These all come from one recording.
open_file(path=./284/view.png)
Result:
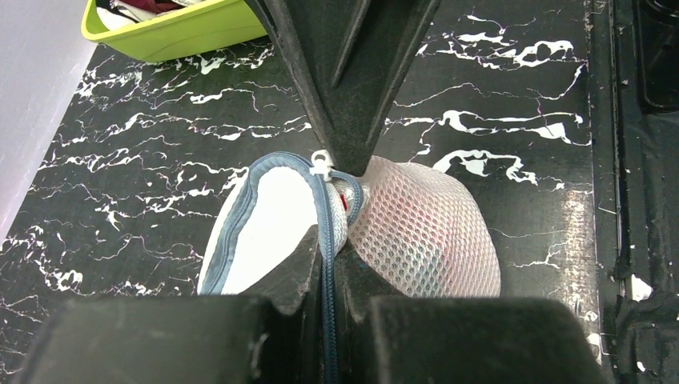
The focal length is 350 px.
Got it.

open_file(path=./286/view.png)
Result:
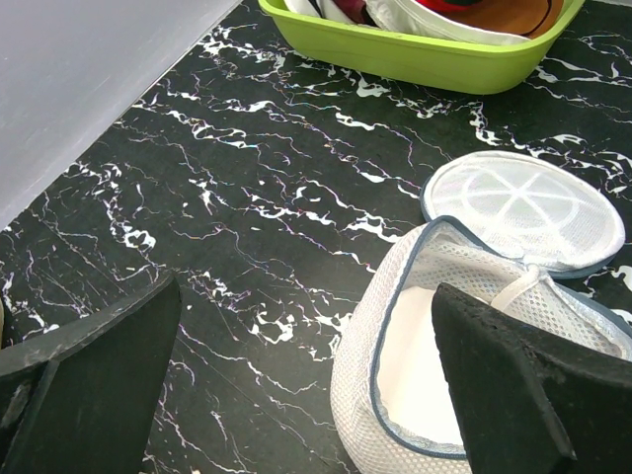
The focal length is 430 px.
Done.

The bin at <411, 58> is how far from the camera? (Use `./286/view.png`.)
446 mm
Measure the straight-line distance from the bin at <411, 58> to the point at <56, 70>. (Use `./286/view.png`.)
423 mm
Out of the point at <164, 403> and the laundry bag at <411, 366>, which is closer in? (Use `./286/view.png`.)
The laundry bag at <411, 366>
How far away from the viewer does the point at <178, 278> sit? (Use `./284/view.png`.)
349 mm
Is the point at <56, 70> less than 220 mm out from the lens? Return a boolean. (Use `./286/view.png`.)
False
